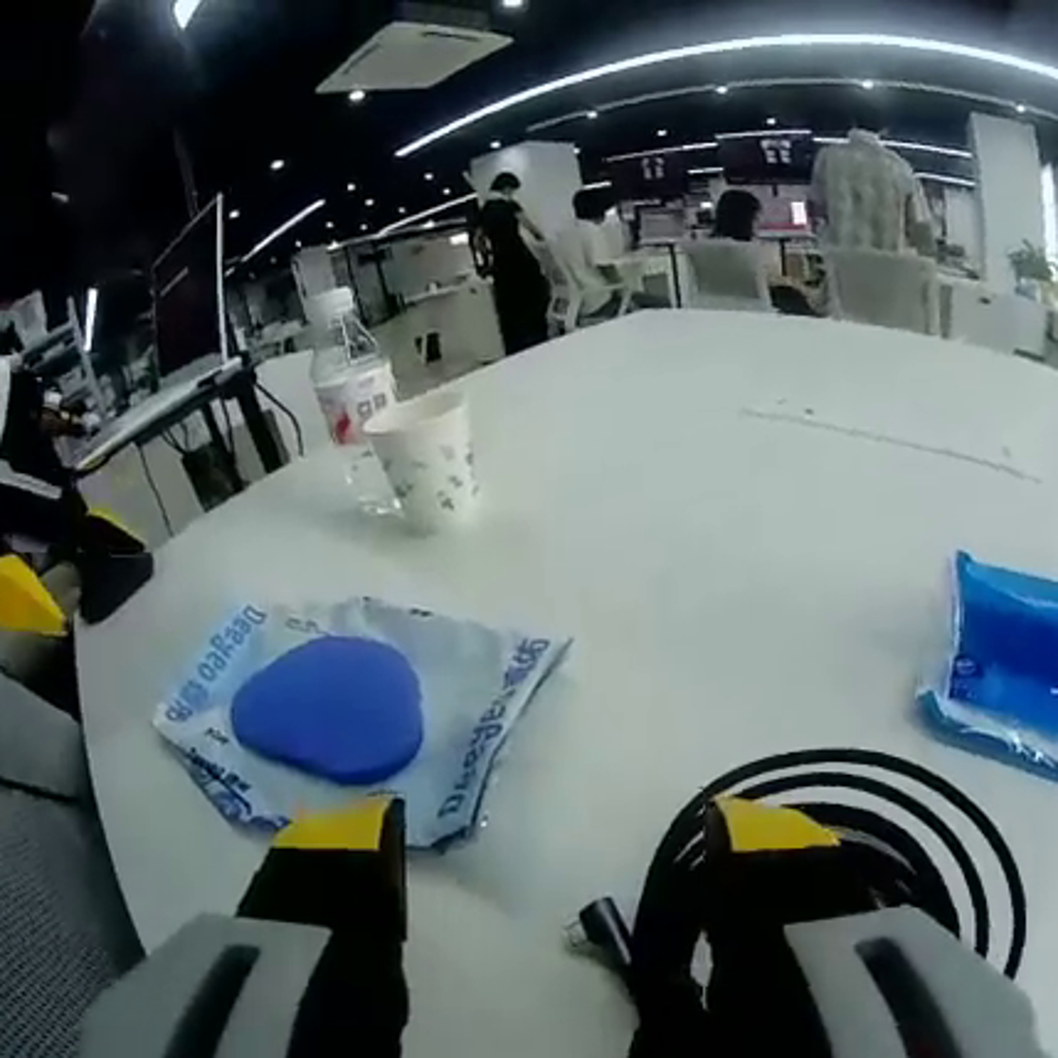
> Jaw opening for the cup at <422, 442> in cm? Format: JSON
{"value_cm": 5.8}
